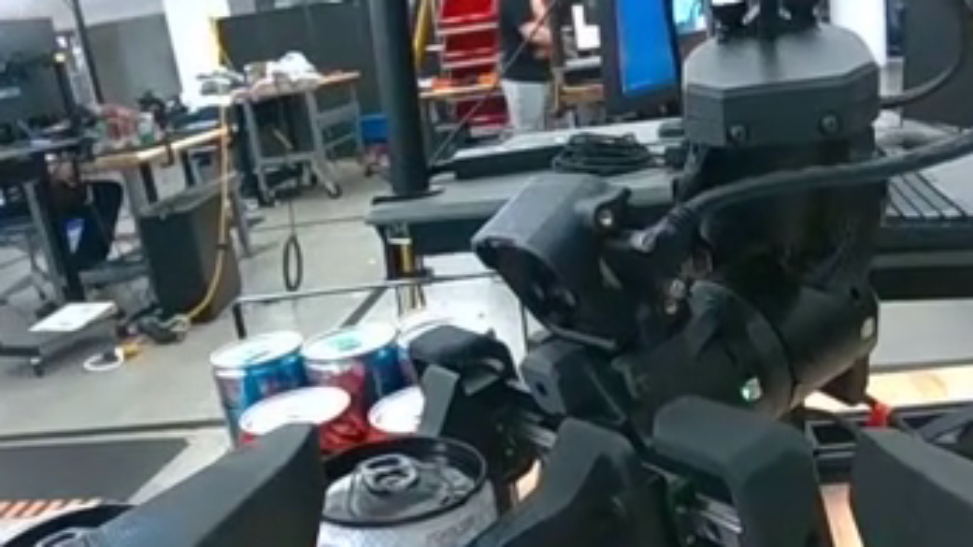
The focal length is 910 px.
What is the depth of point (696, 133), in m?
0.297
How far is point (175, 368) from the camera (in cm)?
378.2
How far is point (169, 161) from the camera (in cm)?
486.5
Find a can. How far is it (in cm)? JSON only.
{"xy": [259, 368], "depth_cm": 49.8}
